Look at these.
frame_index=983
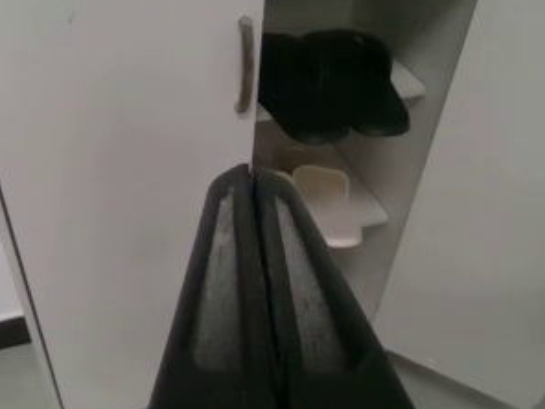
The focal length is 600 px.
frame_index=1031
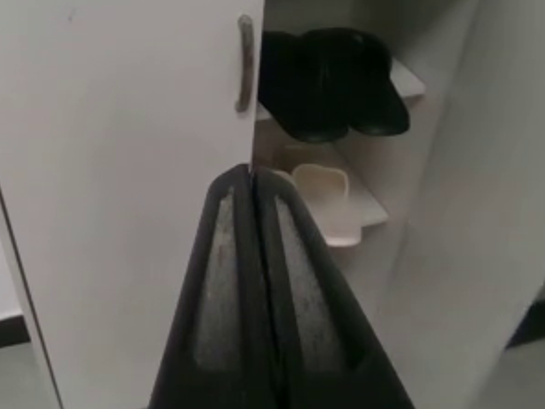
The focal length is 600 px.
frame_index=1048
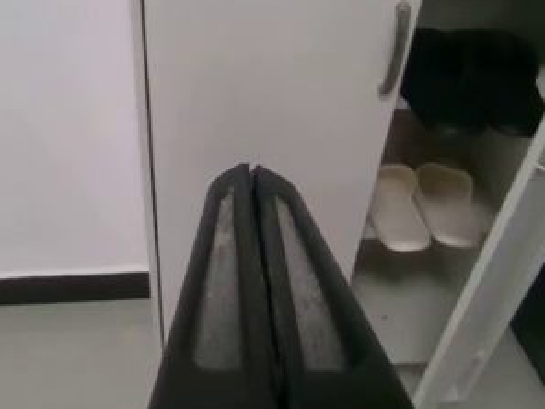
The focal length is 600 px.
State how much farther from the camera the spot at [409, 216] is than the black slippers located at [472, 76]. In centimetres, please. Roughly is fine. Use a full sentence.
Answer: Along the viewing axis, the spot at [409, 216] lies beyond the black slippers located at [472, 76] by 13 centimetres.
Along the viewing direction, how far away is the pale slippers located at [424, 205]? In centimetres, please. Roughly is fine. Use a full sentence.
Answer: Measured from the camera, the pale slippers located at [424, 205] are 88 centimetres away.
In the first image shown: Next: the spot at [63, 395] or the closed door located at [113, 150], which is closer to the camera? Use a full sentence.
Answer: The spot at [63, 395] and the closed door located at [113, 150] differ in depth, and the closer of them is the closed door located at [113, 150].
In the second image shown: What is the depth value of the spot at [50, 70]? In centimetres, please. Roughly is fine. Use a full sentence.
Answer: In camera coordinates, the spot at [50, 70] has a depth of 45 centimetres.
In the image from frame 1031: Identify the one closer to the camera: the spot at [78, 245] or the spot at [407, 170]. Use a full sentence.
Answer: Between the spot at [78, 245] and the spot at [407, 170], the one closer to the camera is the spot at [78, 245].
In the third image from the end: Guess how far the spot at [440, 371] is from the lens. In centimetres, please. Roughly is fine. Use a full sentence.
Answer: From where the picture was taken, the spot at [440, 371] is about 92 centimetres away.
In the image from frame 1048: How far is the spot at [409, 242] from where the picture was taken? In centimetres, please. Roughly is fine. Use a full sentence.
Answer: The range from the camera to the spot at [409, 242] is 82 centimetres.
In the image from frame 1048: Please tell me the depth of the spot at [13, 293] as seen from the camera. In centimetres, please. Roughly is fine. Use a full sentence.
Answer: The spot at [13, 293] is at a depth of 107 centimetres.
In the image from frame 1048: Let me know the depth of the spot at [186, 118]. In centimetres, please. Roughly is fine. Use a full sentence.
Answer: In camera coordinates, the spot at [186, 118] has a depth of 57 centimetres.
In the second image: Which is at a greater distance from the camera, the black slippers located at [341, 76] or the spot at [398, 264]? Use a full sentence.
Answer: Comparing how far the black slippers located at [341, 76] and the spot at [398, 264] are from the camera, the farther is the spot at [398, 264].
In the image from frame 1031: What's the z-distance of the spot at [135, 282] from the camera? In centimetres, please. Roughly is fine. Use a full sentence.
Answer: The photo places the spot at [135, 282] at a depth of 65 centimetres.
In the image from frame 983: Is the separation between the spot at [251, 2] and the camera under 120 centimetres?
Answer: yes
